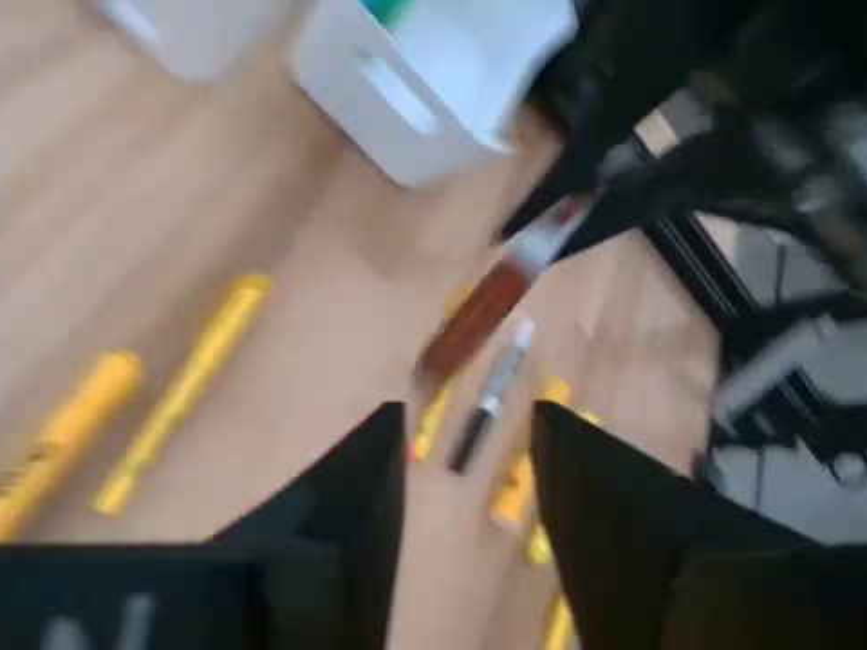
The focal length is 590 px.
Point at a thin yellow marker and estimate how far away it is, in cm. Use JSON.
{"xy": [232, 318], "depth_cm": 29.4}
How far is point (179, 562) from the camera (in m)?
0.036
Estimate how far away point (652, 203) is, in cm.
18.0
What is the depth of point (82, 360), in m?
0.256
